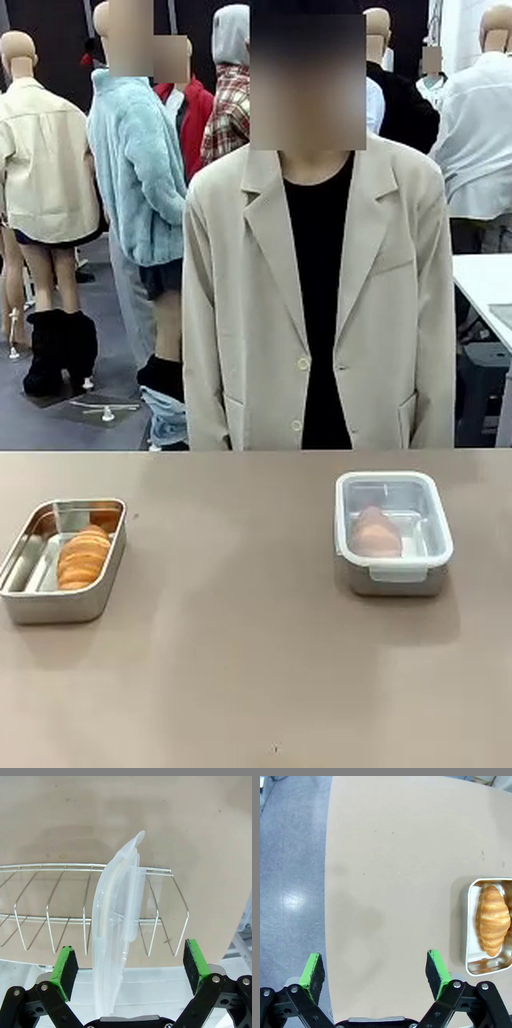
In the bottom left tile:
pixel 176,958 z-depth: 36 centimeters
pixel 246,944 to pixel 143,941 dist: 170 centimeters
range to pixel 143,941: 33 centimeters
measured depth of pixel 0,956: 35 centimeters
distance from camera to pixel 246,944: 155 centimeters
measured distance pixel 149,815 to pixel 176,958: 27 centimeters
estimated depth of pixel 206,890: 29 centimeters
